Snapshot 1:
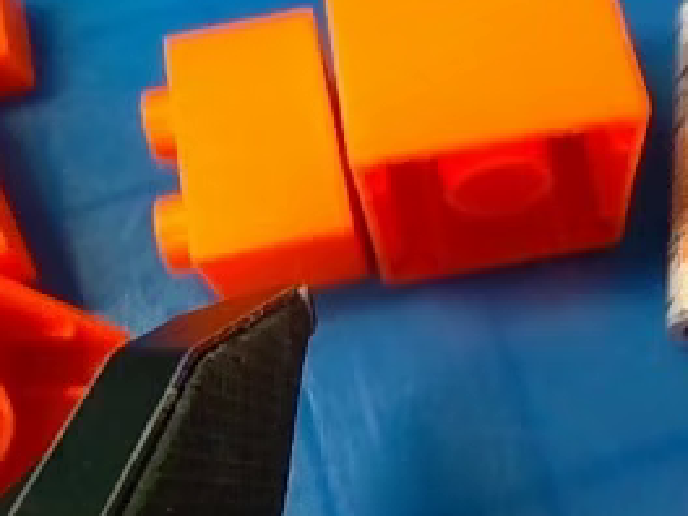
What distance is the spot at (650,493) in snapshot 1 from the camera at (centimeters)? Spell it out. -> eleven centimetres
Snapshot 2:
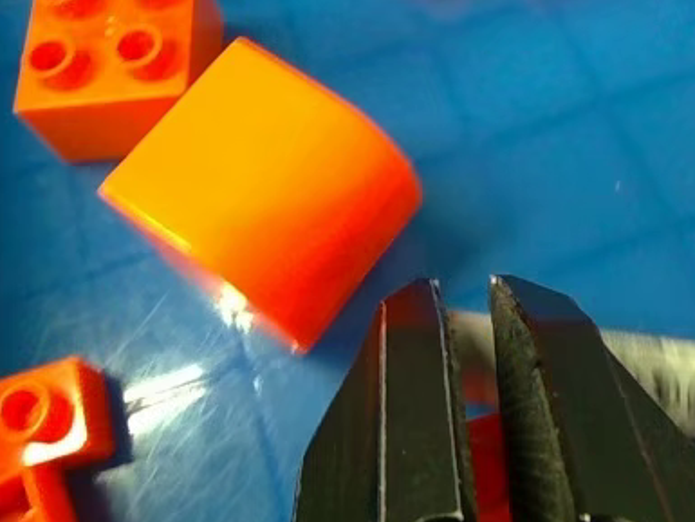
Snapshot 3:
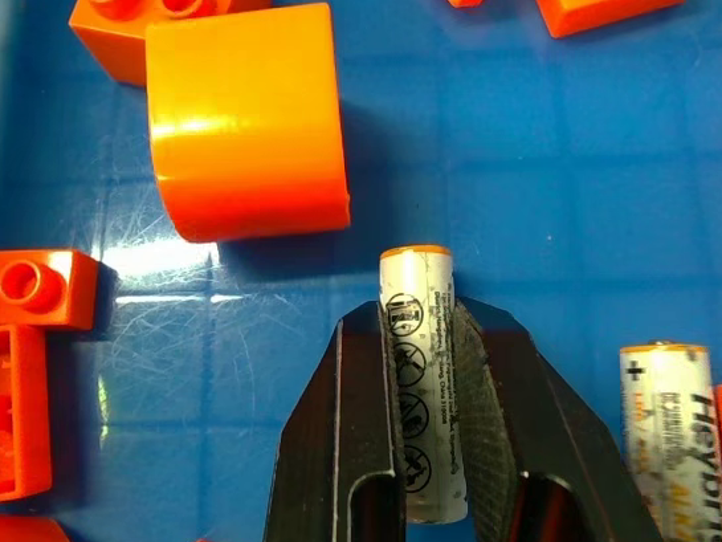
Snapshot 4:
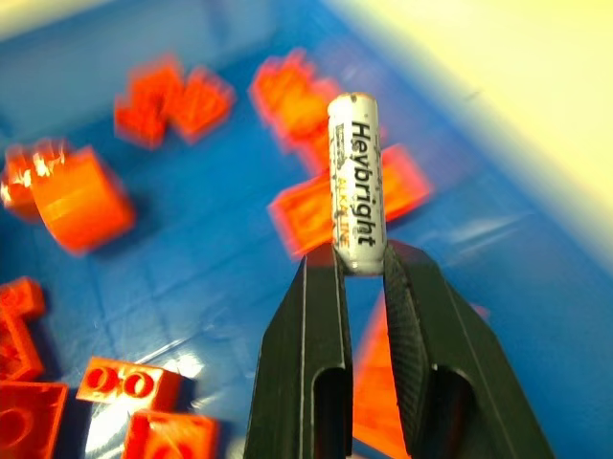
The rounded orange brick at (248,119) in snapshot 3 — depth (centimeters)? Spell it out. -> nine centimetres
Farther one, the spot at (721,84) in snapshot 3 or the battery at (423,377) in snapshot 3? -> the spot at (721,84) in snapshot 3
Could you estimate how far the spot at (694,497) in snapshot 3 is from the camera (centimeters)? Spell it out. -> nine centimetres
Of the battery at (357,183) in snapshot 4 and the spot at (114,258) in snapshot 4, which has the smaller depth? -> the battery at (357,183) in snapshot 4
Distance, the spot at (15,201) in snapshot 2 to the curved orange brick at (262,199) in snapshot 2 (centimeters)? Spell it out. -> six centimetres
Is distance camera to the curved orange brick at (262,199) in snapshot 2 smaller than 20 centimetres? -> yes
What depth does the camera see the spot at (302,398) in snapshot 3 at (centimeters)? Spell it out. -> seven centimetres
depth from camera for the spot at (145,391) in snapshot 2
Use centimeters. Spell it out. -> twelve centimetres
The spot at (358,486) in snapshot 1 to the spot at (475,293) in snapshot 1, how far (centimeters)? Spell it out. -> three centimetres
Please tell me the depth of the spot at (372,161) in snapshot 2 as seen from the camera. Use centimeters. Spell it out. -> eleven centimetres
